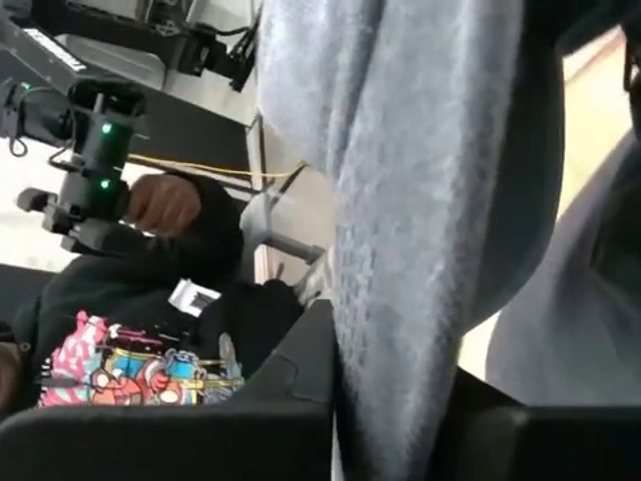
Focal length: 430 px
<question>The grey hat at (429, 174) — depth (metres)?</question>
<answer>0.058 metres</answer>
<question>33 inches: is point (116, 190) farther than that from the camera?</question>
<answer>no</answer>
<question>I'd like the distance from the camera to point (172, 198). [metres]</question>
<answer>0.550 metres</answer>
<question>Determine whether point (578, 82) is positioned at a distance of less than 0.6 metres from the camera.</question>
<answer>yes</answer>
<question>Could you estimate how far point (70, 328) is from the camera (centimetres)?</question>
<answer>66.9 centimetres</answer>
